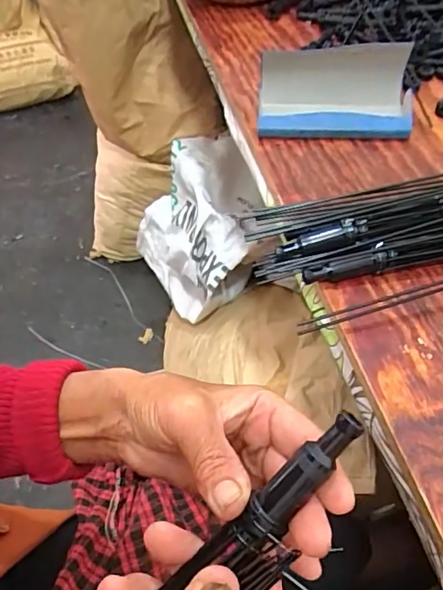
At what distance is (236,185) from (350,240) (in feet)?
1.920

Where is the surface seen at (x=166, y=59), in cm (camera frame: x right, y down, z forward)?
(-11.7, -50.3, 117.7)

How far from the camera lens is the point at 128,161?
1350mm

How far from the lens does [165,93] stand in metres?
1.177

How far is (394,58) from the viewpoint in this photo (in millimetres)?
567

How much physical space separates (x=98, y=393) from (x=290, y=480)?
0.139 metres

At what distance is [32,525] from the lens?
0.441 meters

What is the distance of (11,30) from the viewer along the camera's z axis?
228.2 centimetres

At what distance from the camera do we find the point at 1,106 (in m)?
2.372

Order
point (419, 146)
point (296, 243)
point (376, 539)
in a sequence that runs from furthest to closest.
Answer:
1. point (376, 539)
2. point (419, 146)
3. point (296, 243)

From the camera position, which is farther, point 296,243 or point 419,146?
point 419,146

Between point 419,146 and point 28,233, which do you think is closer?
point 419,146

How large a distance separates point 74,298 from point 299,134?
1144mm

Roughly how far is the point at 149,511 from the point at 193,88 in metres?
1.006

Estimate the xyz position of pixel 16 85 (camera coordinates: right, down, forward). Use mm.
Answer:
(-867, -879, 2327)

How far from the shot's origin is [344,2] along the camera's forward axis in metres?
0.765

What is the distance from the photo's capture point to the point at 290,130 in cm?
57.6

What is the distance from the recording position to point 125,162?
1.364m

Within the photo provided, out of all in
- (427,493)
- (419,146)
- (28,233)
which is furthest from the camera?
(28,233)

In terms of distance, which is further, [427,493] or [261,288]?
[261,288]

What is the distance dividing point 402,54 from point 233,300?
558 millimetres

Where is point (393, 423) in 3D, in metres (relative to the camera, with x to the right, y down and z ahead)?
(0.119, 0.089, 0.349)

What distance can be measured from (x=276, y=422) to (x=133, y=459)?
0.289ft
